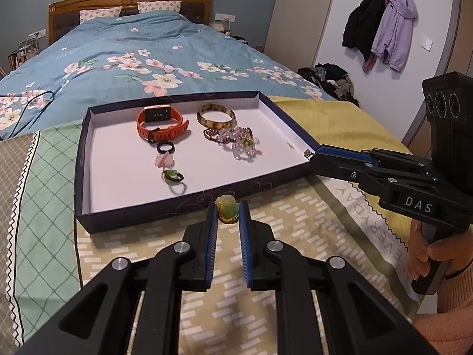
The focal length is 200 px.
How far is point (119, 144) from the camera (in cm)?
24.1
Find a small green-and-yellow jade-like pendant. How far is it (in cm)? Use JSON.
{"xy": [227, 209], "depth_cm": 12.7}
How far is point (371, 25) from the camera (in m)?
1.026
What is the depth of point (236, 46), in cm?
118.6
